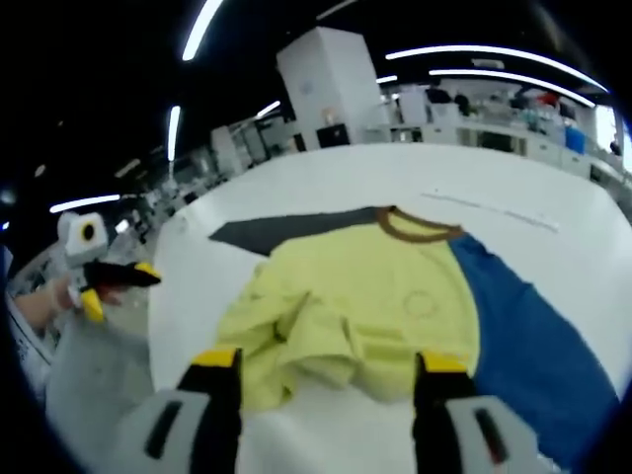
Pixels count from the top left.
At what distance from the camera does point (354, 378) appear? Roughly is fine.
Roughly 15 cm

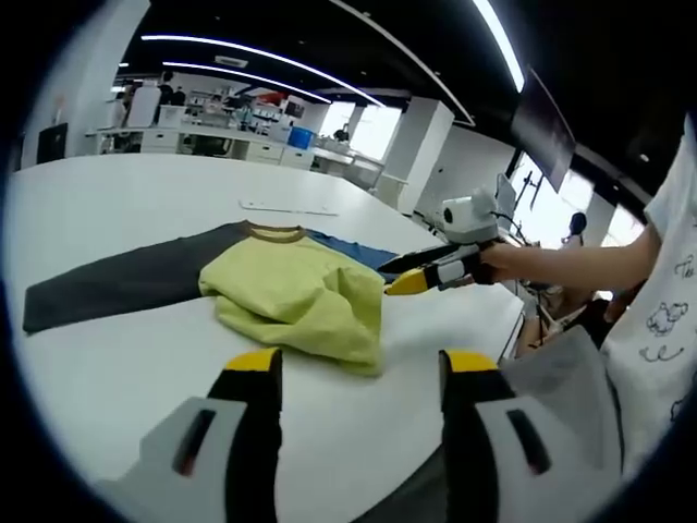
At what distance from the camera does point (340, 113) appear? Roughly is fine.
Roughly 550 cm

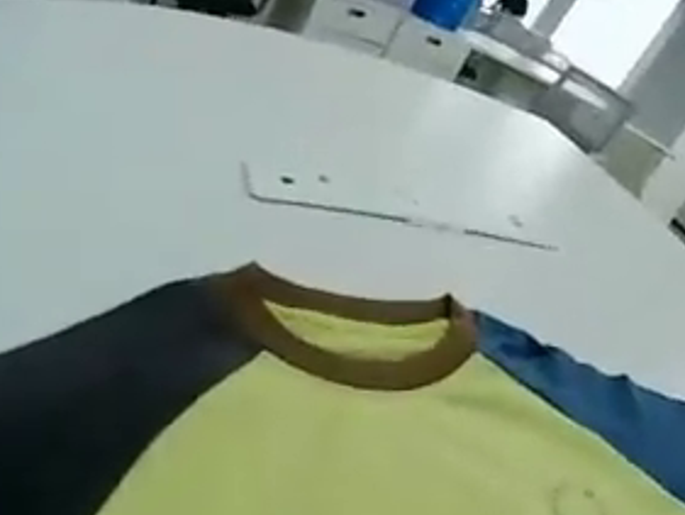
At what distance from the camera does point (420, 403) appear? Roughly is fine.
Roughly 23 cm

